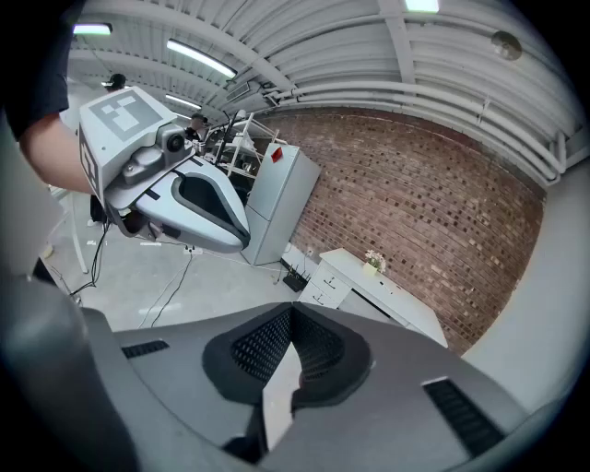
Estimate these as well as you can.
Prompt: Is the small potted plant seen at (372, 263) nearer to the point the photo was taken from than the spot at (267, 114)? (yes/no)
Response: Yes.

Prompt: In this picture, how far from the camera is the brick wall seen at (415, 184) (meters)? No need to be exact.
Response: That's 1.11 m.

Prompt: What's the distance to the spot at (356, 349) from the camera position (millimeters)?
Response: It's roughly 46 mm from the lens.

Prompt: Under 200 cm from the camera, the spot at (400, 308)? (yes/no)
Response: Yes.

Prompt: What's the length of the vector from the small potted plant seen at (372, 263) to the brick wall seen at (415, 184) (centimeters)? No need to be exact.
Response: About 93 cm apart.

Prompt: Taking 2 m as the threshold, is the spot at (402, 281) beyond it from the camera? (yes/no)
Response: No.

